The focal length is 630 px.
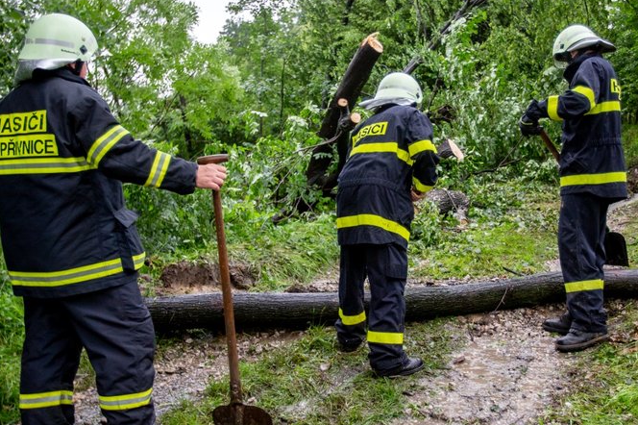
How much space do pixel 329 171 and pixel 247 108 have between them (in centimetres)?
349

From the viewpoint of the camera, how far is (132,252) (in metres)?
3.10

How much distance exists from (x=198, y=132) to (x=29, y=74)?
7.93 meters

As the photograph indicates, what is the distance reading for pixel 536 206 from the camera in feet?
28.6

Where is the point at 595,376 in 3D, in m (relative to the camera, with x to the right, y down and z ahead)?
(1.70, 1.01, 3.83)

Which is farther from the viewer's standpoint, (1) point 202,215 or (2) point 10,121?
(1) point 202,215

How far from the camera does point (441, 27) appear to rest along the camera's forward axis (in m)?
10.2

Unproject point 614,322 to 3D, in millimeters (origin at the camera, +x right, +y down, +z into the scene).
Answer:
(2213, 823, 4661)

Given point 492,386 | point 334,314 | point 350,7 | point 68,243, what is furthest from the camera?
point 350,7

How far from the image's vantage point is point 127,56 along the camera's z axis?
7.98 meters

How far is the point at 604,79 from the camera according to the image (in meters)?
4.35

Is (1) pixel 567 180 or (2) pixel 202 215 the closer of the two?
(1) pixel 567 180

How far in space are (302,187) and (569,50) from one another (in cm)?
411

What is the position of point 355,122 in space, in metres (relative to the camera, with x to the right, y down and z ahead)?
(0.41, -1.03, 7.14)

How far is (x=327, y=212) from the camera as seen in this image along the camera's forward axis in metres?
7.94

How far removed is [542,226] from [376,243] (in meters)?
4.64

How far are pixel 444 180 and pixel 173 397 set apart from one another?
18.5 ft

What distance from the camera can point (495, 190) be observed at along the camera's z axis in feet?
30.2

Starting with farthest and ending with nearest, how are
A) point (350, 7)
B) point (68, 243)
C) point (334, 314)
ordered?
point (350, 7), point (334, 314), point (68, 243)

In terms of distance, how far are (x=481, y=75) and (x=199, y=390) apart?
24.2ft

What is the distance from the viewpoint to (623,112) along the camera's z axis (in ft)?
40.6

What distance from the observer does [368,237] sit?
4.02m
